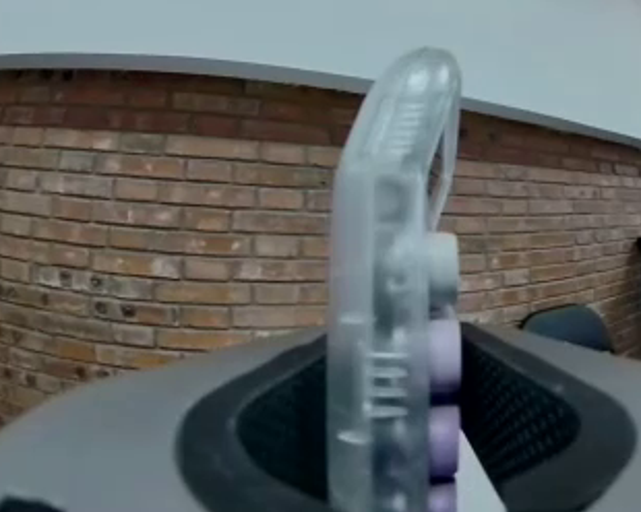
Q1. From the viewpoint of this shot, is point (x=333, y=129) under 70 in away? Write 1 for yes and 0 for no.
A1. 1

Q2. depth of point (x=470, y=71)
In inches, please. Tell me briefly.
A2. The z-distance from the camera to point (x=470, y=71) is 25.2 in.

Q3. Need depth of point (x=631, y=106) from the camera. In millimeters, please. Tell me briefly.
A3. Point (x=631, y=106) is at a depth of 733 mm.

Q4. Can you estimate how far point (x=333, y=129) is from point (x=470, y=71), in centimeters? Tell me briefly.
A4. Point (x=470, y=71) and point (x=333, y=129) are 39.8 cm apart.

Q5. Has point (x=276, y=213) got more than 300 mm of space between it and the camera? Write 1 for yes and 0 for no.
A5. 1

